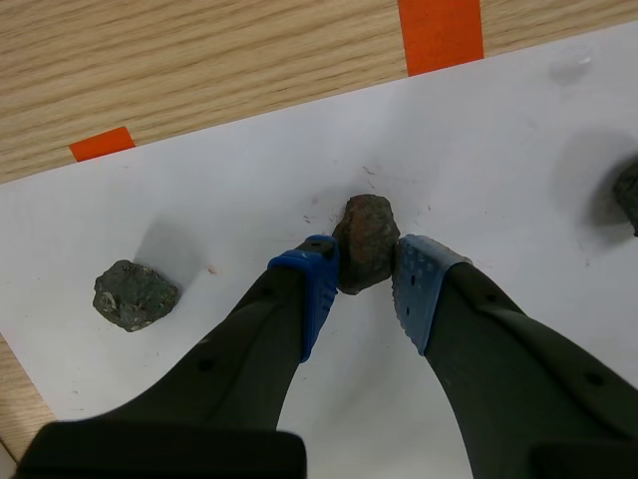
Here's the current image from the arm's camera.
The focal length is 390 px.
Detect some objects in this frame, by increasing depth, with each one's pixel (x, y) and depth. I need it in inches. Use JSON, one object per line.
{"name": "orange tape strip", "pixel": [438, 34], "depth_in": 4.1}
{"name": "white paper sheet", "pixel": [509, 162], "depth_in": 4.5}
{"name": "orange tape strip", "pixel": [119, 139], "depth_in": 4.6}
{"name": "dark grey rock", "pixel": [132, 296], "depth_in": 4.6}
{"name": "dark grey rock", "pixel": [367, 236], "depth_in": 5.0}

